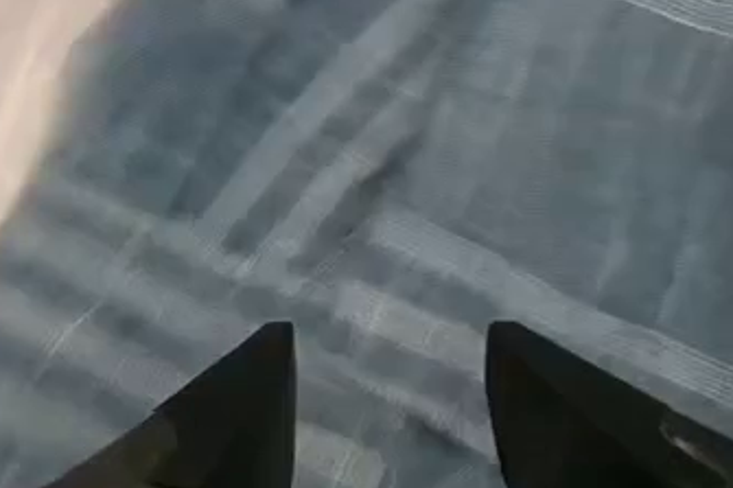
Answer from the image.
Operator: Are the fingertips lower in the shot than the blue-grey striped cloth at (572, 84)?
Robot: Yes.
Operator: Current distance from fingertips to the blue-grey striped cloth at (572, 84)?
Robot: Approximately 8.1 cm.
